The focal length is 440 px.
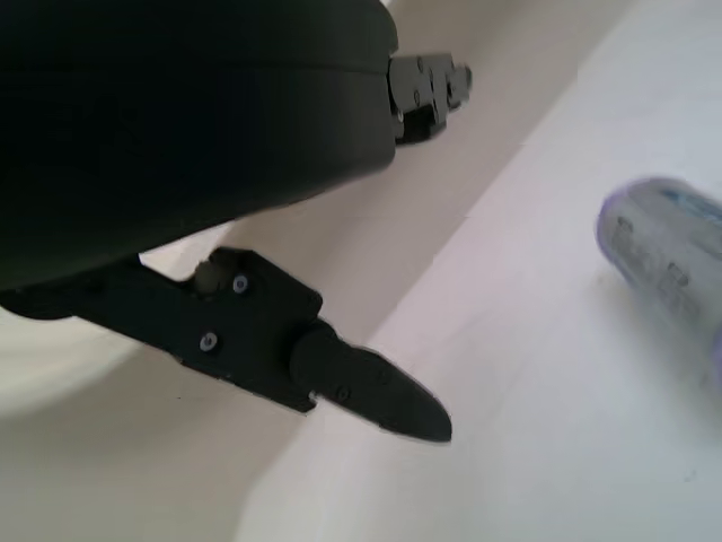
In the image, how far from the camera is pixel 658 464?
178 mm

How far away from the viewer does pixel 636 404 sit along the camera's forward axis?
19.4cm

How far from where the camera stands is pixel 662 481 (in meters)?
0.17

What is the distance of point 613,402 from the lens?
203 mm

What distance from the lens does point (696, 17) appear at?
262 millimetres

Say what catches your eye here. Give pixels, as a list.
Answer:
- lilac roll [667,261]

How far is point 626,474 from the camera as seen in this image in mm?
186

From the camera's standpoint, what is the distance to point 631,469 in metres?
0.18
